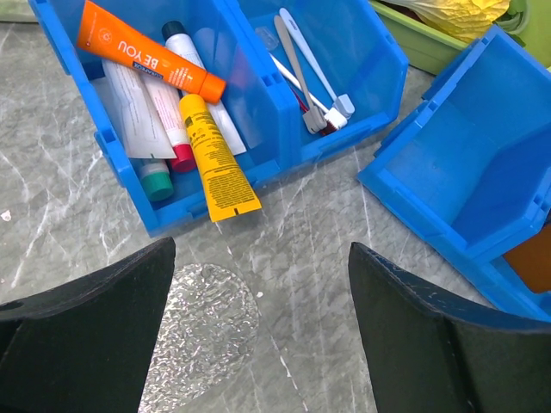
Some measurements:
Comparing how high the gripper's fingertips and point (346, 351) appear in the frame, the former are higher.
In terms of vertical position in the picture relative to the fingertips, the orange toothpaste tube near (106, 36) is further up.
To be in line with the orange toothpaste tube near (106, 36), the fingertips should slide 16.3 centimeters left.
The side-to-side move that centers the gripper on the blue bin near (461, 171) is 26.3 centimeters right.
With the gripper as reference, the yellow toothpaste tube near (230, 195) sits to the left.
